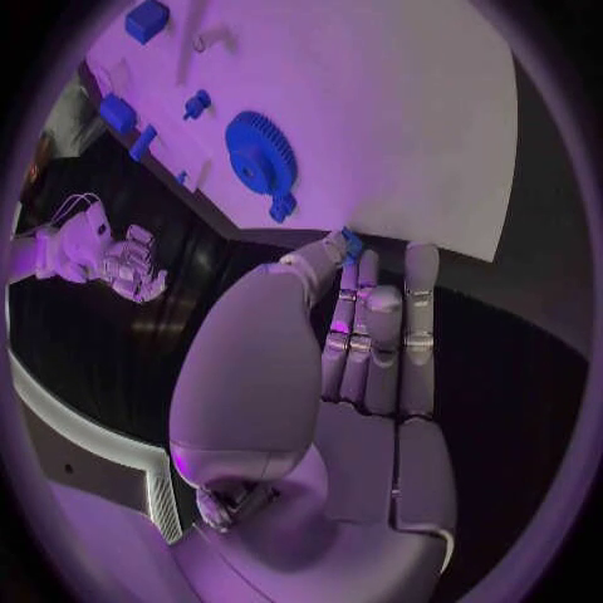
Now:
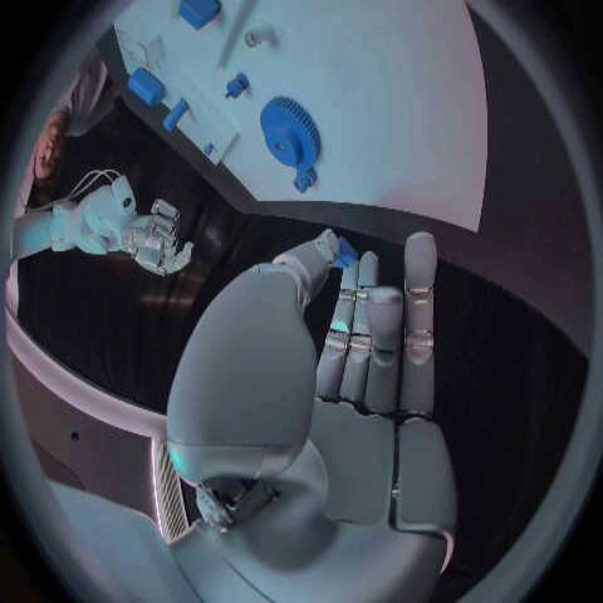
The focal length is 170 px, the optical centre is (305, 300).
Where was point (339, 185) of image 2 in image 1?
[322, 212]
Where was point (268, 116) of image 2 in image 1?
[232, 136]
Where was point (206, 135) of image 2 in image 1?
[178, 161]
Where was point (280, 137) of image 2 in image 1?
[248, 161]
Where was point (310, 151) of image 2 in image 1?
[284, 175]
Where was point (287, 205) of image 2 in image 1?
[268, 233]
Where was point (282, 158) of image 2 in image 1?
[252, 186]
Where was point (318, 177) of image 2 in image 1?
[297, 204]
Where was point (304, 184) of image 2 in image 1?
[281, 213]
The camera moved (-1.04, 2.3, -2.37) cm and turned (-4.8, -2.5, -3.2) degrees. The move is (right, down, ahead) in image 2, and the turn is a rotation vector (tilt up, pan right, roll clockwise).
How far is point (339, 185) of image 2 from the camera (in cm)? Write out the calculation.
Same point in image 1: (322, 212)
Lens distortion: too large to triangulate
Depth ≈ 16.1 cm
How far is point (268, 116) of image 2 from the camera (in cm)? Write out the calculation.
Same point in image 1: (232, 136)
Lens distortion: too large to triangulate
Depth ≈ 11.0 cm
